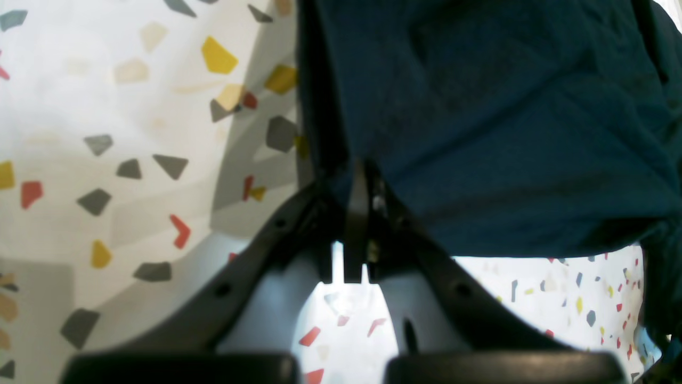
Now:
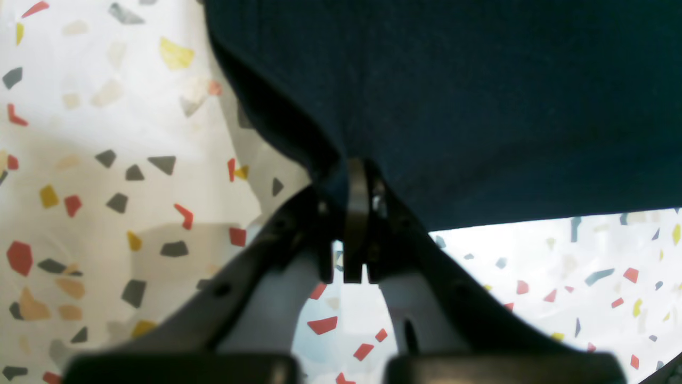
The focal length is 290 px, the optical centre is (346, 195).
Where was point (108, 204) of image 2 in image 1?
[82, 200]
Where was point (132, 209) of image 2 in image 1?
[112, 213]
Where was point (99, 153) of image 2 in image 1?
[91, 136]
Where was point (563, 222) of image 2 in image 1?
[507, 281]
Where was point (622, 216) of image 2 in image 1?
[542, 283]
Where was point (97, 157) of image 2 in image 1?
[86, 139]
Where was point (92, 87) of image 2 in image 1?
[109, 61]
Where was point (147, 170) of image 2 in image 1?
[148, 169]
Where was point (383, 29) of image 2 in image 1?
[408, 96]
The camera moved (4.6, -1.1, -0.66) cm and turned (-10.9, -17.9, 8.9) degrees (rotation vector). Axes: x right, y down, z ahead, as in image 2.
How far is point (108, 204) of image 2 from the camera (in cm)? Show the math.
Match in image 1: (82, 200)
Lens distortion: small
With the camera's turn undone = (82, 200) rotated by (10.9, 17.9, -8.9) degrees = (213, 176)
Disparity in x = 213 - 108 = 105 px
Pixels from centre = 213 - 346 = -133 px
Depth = (focal length * move right - pixels from centre * move ahead) / disparity = (290 * 4.6 - (-133) * (-0.66)) / 105 = (1334 - 87.78) / 105 = 1246.22 / 105 = 11.9 cm
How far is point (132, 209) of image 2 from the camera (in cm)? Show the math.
Match in image 1: (112, 213)
Lens distortion: small
With the camera's turn undone = (112, 213) rotated by (10.9, 17.9, -8.9) degrees = (236, 183)
Disparity in x = 236 - 132 = 104 px
Pixels from centre = 236 - 346 = -110 px
Depth = (focal length * move right - pixels from centre * move ahead) / disparity = (290 * 4.6 - (-110) * (-0.66)) / 104 = (1334 - 72.6) / 104 = 1261.4 / 104 = 12.1 cm
